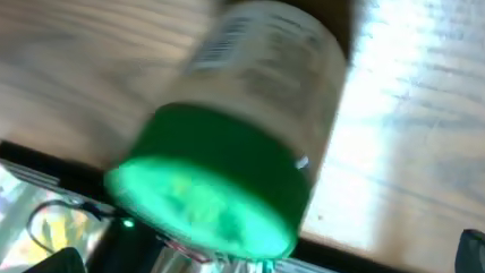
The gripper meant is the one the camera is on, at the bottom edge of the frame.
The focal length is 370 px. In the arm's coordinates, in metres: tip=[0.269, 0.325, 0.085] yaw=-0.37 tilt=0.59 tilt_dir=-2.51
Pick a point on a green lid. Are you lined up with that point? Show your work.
Green lid: at (210, 180)
Going straight down, the gripper lands at: (293, 178)
Error right in the image ≈ -0.021 m
Error up in the image ≈ 0.006 m
Image right, in the arm's axes = (cos(yaw), sin(yaw)) = (cos(-0.37), sin(-0.37)) = (0.932, -0.362)
Image up, in the arm's axes = (-sin(yaw), cos(yaw)) = (0.362, 0.932)
Move = error right × image right + error up × image up = -0.021 × (0.932, -0.362) + 0.006 × (0.362, 0.932) = (-0.017, 0.013) m
Target = tip + move = (0.269, 0.325) + (-0.017, 0.013) = (0.252, 0.338) m
Length of the move = √((-0.017)² + 0.013²) = 0.021 m
Lined up (within 0.02 m)? 0.021 ≥ 0.02, so no
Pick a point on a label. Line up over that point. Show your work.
Label: at (267, 64)
Going straight down, the gripper lands at: (293, 178)
Error right in the image ≈ -0.020 m
Error up in the image ≈ 0.011 m
Image right, in the arm's axes = (cos(yaw), sin(yaw)) = (cos(-0.37), sin(-0.37)) = (0.932, -0.362)
Image up, in the arm's axes = (-sin(yaw), cos(yaw)) = (0.362, 0.932)
Move = error right × image right + error up × image up = -0.020 × (0.932, -0.362) + 0.011 × (0.362, 0.932) = (-0.015, 0.017) m
Target = tip + move = (0.269, 0.325) + (-0.015, 0.017) = (0.254, 0.342) m
Length of the move = √((-0.015)² + 0.017²) = 0.023 m
Already lined up (within 0.02 m)? 0.023 ≥ 0.02, so no
